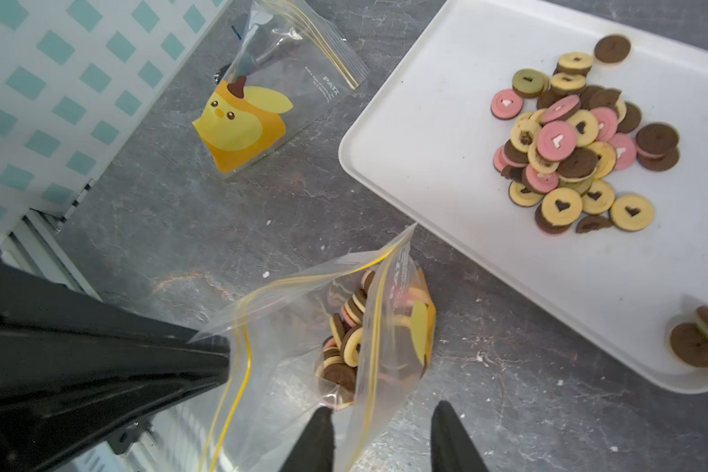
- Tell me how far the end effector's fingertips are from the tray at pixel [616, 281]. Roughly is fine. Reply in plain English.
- Straight-line range from the fingertips to the tray at pixel [616, 281]: 262mm.
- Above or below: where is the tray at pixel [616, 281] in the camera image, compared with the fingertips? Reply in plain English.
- In the camera image, the tray at pixel [616, 281] is above the fingertips.
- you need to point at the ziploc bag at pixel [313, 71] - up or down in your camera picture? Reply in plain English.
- In the gripper's camera frame, the direction toward the ziploc bag at pixel [313, 71] is up.
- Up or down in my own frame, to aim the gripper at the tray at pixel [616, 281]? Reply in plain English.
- In the gripper's frame, the vertical direction toward the tray at pixel [616, 281] is down.
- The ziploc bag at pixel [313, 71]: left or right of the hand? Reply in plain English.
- With the gripper as reference, the ziploc bag at pixel [313, 71] sits to the left.
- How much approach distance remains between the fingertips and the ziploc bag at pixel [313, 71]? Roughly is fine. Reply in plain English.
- Depth-wise, along the approach, the ziploc bag at pixel [313, 71] lies in front of the fingers by 387mm.
